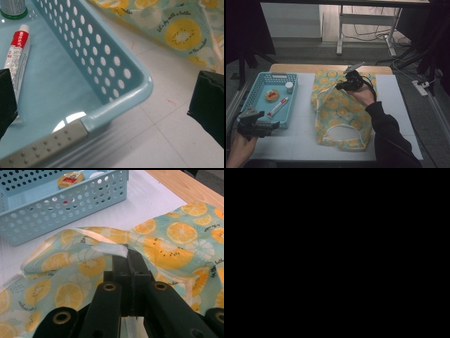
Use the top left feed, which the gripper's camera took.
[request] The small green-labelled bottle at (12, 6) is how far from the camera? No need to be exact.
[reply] The depth is 0.24 metres.
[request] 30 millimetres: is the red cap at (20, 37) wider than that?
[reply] no
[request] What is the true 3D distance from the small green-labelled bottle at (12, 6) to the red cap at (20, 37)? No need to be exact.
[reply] About 0.06 metres, straight-line.
